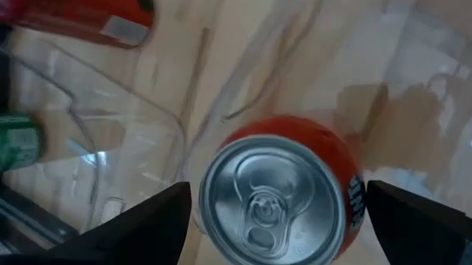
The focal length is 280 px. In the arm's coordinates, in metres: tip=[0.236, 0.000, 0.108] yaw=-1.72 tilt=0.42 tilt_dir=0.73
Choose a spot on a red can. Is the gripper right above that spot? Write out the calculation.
Red can: pixel (297, 129)
Spot straight below the gripper: (276, 195)
Gap right in the image ≈ 0.008 m
Gap up in the image ≈ 0.026 m
Image right, in the arm's axes = (cos(yaw), sin(yaw)) = (cos(-1.72), sin(-1.72)) = (-0.149, -0.989)
Image up, in the arm's axes = (-sin(yaw), cos(yaw)) = (0.989, -0.149)
Move = gap right · image right + gap up · image up = 0.008 · (-0.149, -0.989) + 0.026 · (0.989, -0.149) = (0.025, -0.012) m
Target = tip + move = (0.236, 0.000) + (0.025, -0.012) = (0.261, -0.012) m
Length of the move = √(0.025² + (-0.012)²) = 0.028 m
Lined up (within 0.02 m)? 0.028 ≥ 0.02, so no
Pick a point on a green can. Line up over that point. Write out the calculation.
Green can: pixel (5, 135)
Spot straight below the gripper: (276, 195)
Gap right in the image ≈ -0.304 m
Gap up in the image ≈ 0.017 m
Image right, in the arm's axes = (cos(yaw), sin(yaw)) = (cos(-1.72), sin(-1.72)) = (-0.149, -0.989)
Image up, in the arm's axes = (-sin(yaw), cos(yaw)) = (0.989, -0.149)
Move = gap right · image right + gap up · image up = -0.304 · (-0.149, -0.989) + 0.017 · (0.989, -0.149) = (0.062, 0.298) m
Target = tip + move = (0.236, 0.000) + (0.062, 0.298) = (0.298, 0.298) m
Length of the move = √(0.062² + 0.298²) = 0.304 m
Lined up already (within 0.02 m)? 0.304 ≥ 0.02, so no
